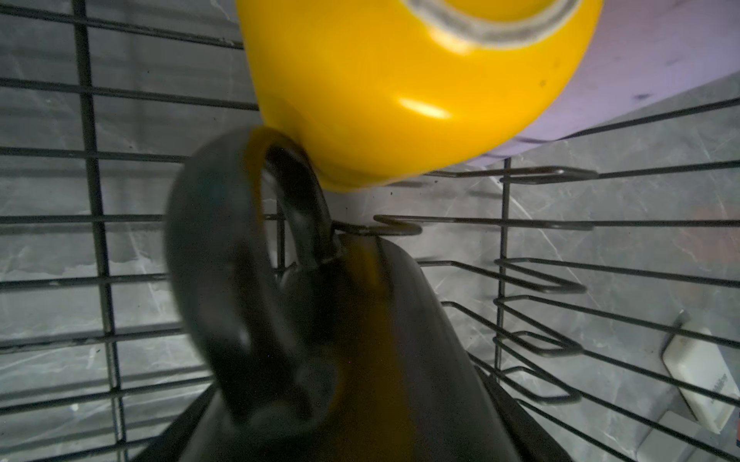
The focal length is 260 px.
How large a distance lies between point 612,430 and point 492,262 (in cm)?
23.8

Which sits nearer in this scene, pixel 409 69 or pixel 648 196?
pixel 409 69

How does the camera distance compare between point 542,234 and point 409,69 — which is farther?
point 542,234

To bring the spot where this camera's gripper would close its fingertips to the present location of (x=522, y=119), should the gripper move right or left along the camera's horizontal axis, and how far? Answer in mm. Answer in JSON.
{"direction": "right", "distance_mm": 35}

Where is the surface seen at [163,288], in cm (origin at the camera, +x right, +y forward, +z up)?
(-10.5, 14.1, -2.8)

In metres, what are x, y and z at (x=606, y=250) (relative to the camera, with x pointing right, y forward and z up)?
(0.232, 0.237, -0.014)

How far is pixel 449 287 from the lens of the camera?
0.19 meters

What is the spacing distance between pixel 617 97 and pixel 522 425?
0.337 ft

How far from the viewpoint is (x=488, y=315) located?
205mm

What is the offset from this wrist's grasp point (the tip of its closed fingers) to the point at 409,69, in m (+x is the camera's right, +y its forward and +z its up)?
(0.010, -0.051, 0.076)

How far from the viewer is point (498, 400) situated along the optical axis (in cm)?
8.2

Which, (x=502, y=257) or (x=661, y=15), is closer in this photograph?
(x=661, y=15)

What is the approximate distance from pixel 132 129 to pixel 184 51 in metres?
0.05

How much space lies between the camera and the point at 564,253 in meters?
0.22

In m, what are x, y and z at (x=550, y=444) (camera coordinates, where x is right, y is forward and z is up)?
(0.052, 0.068, -0.052)

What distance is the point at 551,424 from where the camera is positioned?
0.07 metres

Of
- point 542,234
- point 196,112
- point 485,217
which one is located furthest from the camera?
point 542,234

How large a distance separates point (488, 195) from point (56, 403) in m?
0.28

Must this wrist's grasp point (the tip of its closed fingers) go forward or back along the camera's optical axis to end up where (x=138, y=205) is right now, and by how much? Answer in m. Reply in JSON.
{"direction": "forward", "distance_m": 0.040}

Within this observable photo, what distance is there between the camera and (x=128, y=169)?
0.13 metres

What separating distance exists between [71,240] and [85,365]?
0.06 meters

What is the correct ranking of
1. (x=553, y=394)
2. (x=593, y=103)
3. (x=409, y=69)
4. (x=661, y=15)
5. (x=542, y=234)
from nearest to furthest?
(x=409, y=69)
(x=661, y=15)
(x=593, y=103)
(x=542, y=234)
(x=553, y=394)

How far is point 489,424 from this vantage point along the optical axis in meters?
0.06

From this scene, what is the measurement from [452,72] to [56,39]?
0.18 metres

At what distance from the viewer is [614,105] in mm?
90

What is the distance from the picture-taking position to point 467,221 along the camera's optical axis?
18.6 cm

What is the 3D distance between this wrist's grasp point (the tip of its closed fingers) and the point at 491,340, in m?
0.16
